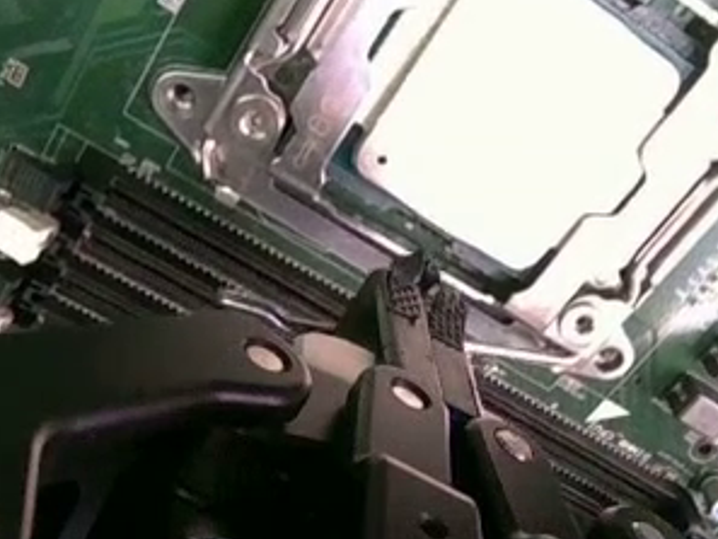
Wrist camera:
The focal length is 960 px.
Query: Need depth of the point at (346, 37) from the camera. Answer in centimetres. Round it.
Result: About 15 cm.
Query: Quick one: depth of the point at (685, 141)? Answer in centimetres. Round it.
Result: About 16 cm.
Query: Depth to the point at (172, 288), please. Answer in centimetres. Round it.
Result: About 18 cm.
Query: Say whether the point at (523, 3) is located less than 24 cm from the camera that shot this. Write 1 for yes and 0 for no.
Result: 1
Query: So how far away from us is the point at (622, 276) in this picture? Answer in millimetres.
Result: About 178 mm.
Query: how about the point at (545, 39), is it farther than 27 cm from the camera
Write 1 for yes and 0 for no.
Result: 0
